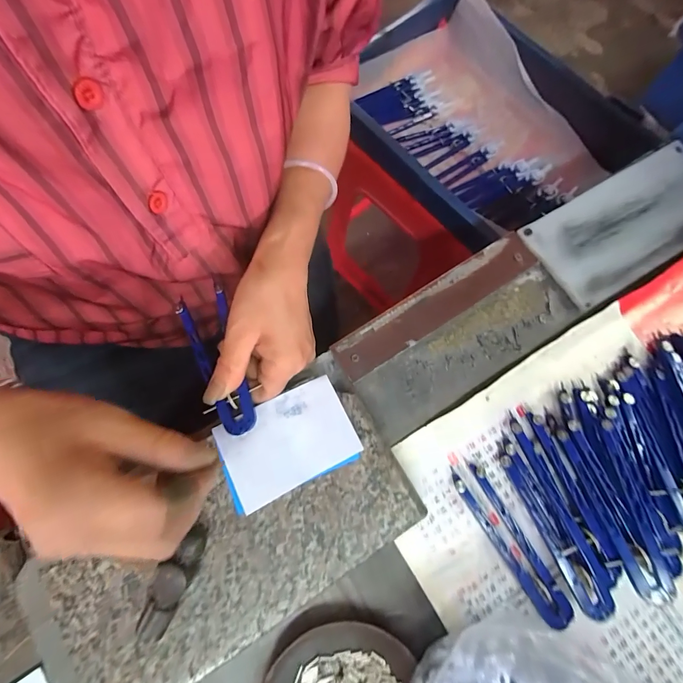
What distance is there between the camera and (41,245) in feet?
0.61

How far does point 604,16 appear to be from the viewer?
1277mm

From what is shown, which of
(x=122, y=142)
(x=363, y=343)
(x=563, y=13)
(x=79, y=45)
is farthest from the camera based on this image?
(x=563, y=13)

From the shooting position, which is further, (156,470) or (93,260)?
(93,260)

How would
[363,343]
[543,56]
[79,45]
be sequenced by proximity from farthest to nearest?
[543,56] > [363,343] > [79,45]

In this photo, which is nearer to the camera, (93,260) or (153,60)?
(153,60)

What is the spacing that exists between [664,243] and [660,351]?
0.10 metres

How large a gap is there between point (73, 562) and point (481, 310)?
36.3cm

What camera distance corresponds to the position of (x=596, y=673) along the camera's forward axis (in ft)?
0.81

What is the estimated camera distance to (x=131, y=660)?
22.2 centimetres

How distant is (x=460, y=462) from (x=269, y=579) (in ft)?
0.54

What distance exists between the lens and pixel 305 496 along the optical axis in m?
0.25

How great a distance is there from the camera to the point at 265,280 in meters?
0.24

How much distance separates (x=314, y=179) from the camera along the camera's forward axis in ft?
0.94

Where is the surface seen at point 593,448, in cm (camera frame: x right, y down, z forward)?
(19.4, 8.2, 26.4)

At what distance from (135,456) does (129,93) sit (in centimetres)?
17.6

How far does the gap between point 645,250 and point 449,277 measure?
184mm

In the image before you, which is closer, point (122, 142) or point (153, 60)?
point (153, 60)

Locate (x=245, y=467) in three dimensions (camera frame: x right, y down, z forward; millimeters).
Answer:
(-68, 90, 244)

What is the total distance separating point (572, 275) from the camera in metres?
0.31

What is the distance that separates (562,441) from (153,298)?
13.43 inches

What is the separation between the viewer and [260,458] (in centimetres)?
24.7

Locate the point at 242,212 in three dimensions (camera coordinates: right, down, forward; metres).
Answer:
(-0.071, -0.091, 0.243)
